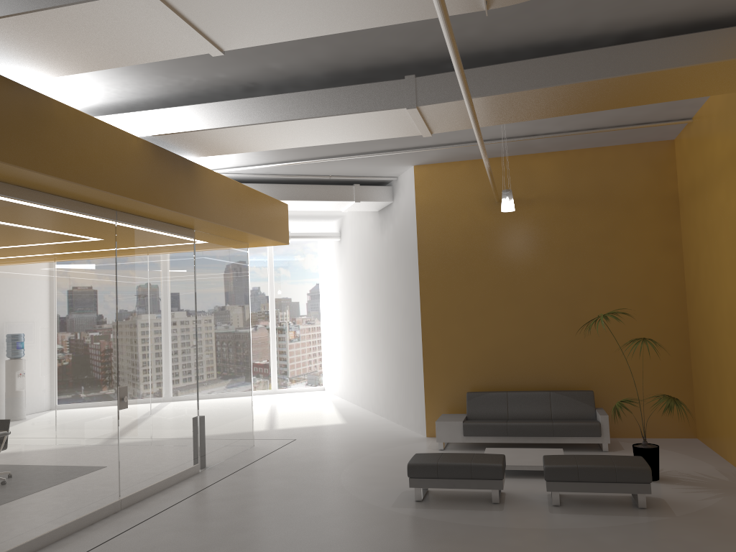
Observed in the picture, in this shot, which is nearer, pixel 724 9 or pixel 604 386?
pixel 724 9

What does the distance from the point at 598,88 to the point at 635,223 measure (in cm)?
430

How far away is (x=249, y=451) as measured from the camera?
32.2 feet

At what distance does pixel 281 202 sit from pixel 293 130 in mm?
3813

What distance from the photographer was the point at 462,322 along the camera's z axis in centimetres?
1036

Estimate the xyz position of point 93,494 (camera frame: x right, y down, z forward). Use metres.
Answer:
(-2.80, 2.24, 6.52)

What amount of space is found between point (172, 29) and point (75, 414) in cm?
389

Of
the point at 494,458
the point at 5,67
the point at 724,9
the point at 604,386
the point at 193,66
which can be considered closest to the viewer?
the point at 5,67

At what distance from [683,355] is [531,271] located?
2533mm

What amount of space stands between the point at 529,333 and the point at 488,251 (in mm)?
1448

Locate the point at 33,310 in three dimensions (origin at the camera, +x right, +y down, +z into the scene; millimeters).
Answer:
(-3079, 314, 5866)

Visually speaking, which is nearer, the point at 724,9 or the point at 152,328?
the point at 724,9

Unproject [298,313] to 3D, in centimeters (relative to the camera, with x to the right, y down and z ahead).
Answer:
(-197, 107, 1811)

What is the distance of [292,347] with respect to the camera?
59.0ft

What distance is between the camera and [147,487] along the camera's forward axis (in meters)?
7.40

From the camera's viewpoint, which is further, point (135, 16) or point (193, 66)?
point (193, 66)

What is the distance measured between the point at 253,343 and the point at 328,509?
11.4m

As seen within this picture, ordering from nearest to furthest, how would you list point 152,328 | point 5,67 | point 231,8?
1. point 231,8
2. point 5,67
3. point 152,328

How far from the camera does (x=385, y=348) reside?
1245 centimetres

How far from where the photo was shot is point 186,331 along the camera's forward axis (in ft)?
27.7

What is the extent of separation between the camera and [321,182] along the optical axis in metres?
11.7

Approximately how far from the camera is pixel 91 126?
6034mm

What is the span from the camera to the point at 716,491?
667 centimetres
